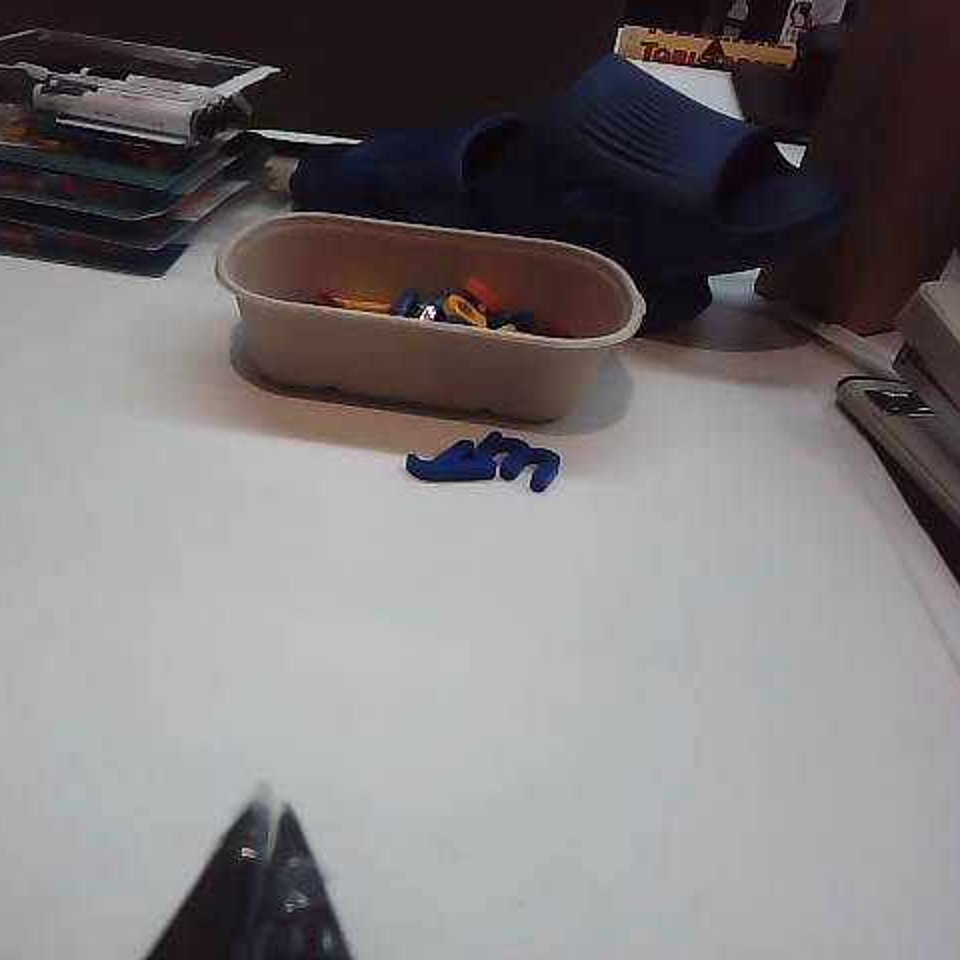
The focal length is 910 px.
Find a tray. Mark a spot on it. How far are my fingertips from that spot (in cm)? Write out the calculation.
Where the fingertips would meet: at (268, 831), depth ≈ 9.6 cm
Tray: at (431, 331), depth ≈ 37.3 cm
Forward = object depth - fingertip depth = 37.3 - 9.6 = 27.7 cm
Right of the fingertips ≈ 4.1 cm
Down from the fingertips ≈ -9.7 cm
Distance = √(forward² + right² + down²) = √(27.7² + 4.1² + (-9.7)²) = 29.6 cm
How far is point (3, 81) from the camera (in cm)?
53.7
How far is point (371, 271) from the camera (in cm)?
47.2
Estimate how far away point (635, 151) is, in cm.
45.5
